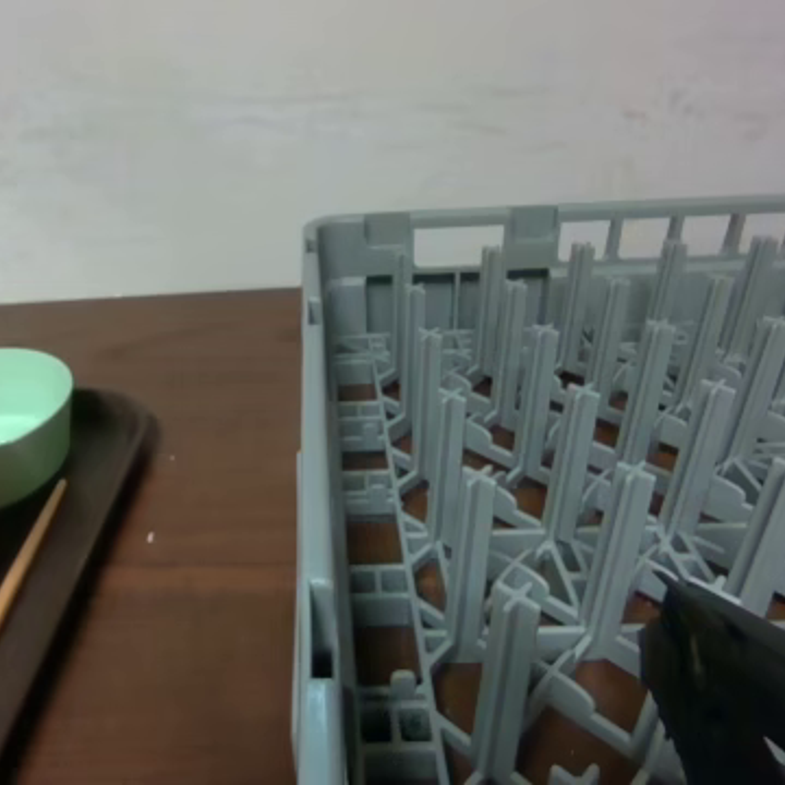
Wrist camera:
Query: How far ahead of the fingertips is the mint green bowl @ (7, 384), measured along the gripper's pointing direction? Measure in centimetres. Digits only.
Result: 32.3
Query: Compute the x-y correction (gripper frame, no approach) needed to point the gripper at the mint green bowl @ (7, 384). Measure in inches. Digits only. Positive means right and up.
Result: (-6.9, -4.2)
